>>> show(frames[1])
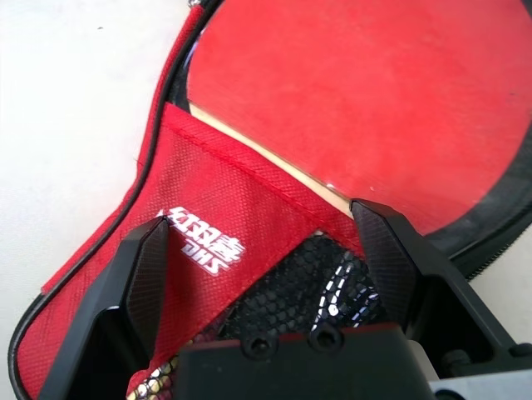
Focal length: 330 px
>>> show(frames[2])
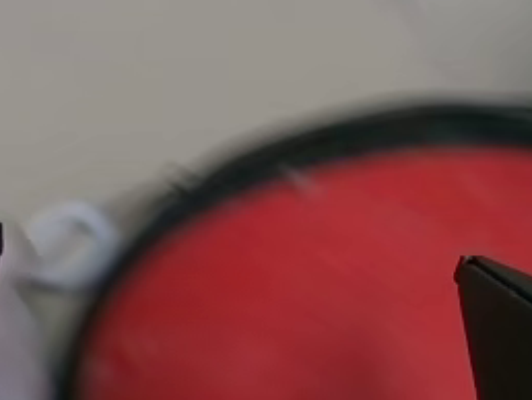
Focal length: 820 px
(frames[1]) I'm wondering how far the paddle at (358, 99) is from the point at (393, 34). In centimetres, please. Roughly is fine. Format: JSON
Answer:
{"result_cm": 4}
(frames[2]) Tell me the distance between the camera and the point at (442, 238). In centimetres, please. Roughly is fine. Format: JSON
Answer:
{"result_cm": 23}
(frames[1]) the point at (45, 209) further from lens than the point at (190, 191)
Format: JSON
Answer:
{"result": true}
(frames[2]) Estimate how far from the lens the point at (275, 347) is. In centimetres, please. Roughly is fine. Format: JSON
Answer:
{"result_cm": 22}
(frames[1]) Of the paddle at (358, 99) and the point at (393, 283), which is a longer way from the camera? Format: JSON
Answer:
{"result": "paddle at (358, 99)"}
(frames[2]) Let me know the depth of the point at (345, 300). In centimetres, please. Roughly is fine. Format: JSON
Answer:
{"result_cm": 22}
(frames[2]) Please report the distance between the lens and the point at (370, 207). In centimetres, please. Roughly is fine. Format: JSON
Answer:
{"result_cm": 23}
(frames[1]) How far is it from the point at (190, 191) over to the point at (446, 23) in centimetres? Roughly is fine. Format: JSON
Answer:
{"result_cm": 15}
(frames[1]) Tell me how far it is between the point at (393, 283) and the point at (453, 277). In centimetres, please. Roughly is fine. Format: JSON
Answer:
{"result_cm": 2}
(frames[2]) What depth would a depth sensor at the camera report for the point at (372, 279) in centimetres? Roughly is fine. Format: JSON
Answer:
{"result_cm": 22}
